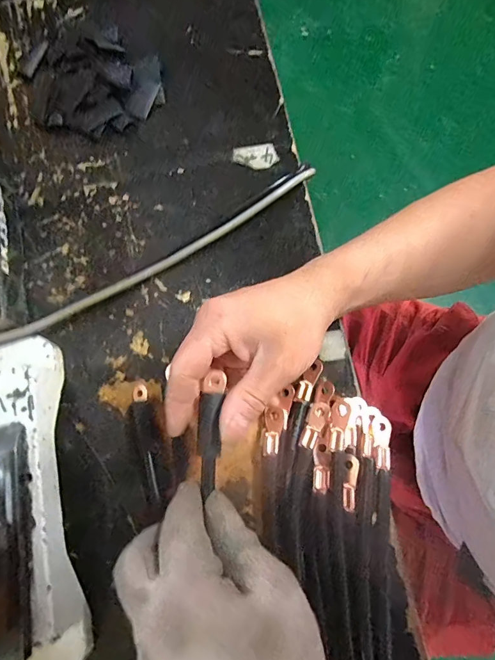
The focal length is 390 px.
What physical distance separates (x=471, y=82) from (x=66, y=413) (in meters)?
1.686

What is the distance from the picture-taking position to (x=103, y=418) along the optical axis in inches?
12.31

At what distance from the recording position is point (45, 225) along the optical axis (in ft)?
1.180

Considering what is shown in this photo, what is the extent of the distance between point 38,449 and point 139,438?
0.072 meters

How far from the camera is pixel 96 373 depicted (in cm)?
32.3

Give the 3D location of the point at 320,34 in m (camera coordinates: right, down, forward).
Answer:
(0.267, -1.072, 1.460)

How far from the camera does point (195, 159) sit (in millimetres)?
369

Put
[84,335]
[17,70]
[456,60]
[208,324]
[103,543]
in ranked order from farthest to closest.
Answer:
[456,60] > [17,70] > [84,335] > [103,543] > [208,324]

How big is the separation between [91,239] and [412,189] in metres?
1.146

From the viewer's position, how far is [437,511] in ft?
1.246

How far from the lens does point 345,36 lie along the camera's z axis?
1.448 meters

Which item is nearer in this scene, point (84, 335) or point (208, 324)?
point (208, 324)

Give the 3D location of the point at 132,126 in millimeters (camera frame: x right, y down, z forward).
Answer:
(-108, -191, 378)

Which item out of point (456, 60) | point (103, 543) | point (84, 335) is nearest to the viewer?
point (103, 543)

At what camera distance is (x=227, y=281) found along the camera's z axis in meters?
0.336

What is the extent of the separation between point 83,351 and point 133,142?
20.1 cm

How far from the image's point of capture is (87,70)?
380mm

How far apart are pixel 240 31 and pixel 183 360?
360 mm

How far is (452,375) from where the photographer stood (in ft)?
1.315

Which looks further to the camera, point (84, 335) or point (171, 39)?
point (171, 39)

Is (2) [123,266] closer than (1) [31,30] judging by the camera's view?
Yes

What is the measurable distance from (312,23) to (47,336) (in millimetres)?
1665

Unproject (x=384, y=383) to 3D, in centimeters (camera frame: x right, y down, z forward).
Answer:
(16.7, 6.6, 47.3)
